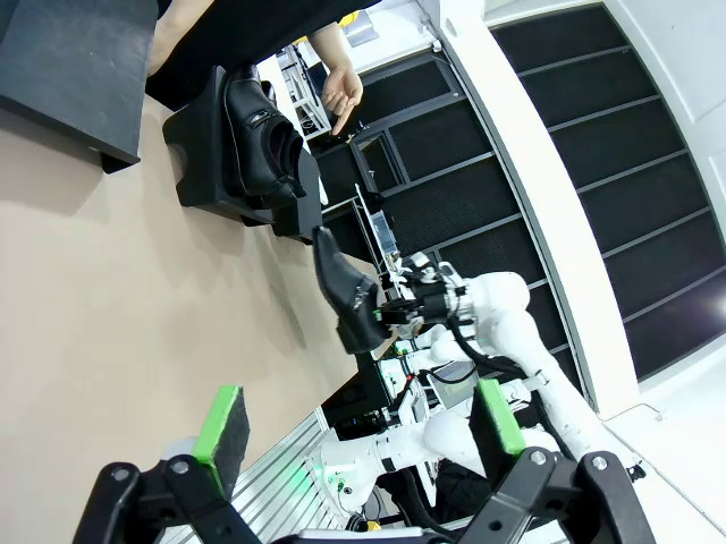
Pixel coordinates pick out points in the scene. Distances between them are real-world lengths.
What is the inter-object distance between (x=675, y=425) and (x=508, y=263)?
107.84 inches

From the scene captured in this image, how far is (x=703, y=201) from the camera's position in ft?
12.486

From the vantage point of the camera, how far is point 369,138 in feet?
16.999

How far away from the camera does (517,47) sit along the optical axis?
4.514 metres

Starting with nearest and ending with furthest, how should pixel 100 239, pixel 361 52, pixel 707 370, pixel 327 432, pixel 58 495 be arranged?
pixel 58 495 → pixel 100 239 → pixel 327 432 → pixel 707 370 → pixel 361 52

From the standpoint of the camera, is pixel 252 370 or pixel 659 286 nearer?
pixel 252 370

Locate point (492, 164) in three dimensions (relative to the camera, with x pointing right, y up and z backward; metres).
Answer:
(1.624, 1.411, -4.815)

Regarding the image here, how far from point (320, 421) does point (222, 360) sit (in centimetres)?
66.2

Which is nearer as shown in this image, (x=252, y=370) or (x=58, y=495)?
(x=58, y=495)

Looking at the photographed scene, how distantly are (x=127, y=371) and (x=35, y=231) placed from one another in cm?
16.7

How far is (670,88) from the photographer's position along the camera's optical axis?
371.3 centimetres

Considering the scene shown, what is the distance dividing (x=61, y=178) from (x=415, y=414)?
242.4cm

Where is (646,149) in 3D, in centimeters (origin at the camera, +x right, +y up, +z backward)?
(348.1, 158.7, -402.9)

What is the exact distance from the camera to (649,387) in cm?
388.7

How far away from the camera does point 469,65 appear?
4.642 metres

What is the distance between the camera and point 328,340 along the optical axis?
1.056 m

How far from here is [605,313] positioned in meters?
4.052

